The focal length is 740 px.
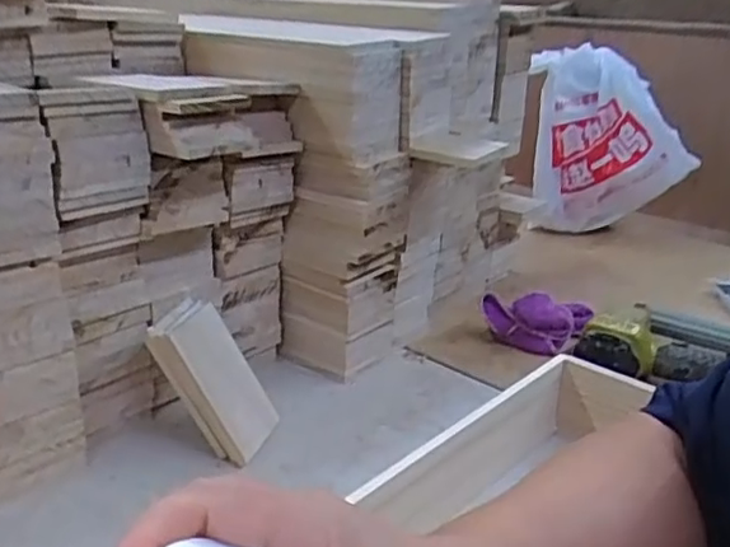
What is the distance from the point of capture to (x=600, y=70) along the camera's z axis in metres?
1.078

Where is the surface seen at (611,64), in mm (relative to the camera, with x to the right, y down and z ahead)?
(357, -304, 1077)

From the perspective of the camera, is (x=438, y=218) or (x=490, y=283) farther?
(x=490, y=283)

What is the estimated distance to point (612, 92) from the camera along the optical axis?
108.2 cm

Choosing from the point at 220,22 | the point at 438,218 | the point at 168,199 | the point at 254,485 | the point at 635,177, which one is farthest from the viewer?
the point at 635,177

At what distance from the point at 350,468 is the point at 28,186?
32.9 cm

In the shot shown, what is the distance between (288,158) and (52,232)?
23.1cm

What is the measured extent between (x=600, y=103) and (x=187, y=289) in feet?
2.310

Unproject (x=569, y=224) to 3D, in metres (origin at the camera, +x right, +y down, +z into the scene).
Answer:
(0.313, -0.075, 1.138)

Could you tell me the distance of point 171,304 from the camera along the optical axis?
64.3 centimetres

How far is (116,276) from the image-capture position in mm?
606

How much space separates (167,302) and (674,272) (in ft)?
2.397

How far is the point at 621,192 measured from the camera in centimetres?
108.6

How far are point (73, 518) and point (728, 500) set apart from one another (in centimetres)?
44.8

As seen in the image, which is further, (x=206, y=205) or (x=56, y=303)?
(x=206, y=205)

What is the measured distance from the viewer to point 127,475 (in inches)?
23.41

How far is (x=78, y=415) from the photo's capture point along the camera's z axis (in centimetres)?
58.8

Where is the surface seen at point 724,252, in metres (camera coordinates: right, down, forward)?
(0.537, -0.031, 1.108)

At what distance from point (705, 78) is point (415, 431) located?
81.6 centimetres

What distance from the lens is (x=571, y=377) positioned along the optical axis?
63.6cm

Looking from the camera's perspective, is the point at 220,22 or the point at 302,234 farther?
the point at 220,22

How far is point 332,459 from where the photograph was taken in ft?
2.045

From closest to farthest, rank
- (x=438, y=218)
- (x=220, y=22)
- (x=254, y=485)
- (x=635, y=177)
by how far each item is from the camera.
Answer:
(x=254, y=485)
(x=438, y=218)
(x=220, y=22)
(x=635, y=177)
